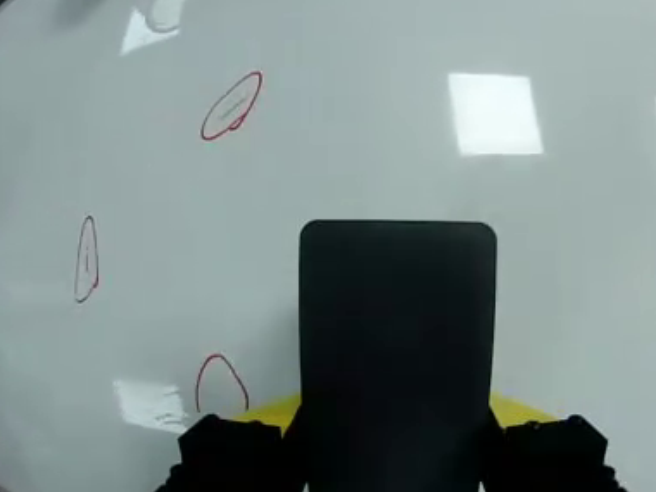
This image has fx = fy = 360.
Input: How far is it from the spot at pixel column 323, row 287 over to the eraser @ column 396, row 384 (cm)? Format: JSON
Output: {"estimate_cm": 3}
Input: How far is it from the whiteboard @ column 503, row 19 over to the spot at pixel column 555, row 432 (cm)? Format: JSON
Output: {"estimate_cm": 22}
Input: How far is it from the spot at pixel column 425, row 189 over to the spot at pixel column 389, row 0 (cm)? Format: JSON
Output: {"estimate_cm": 12}
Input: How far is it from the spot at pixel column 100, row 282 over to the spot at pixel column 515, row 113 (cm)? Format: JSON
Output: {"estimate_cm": 26}
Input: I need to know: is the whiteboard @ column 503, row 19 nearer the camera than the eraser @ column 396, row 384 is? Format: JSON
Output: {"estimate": false}
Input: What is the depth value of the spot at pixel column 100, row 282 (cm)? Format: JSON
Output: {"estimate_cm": 19}
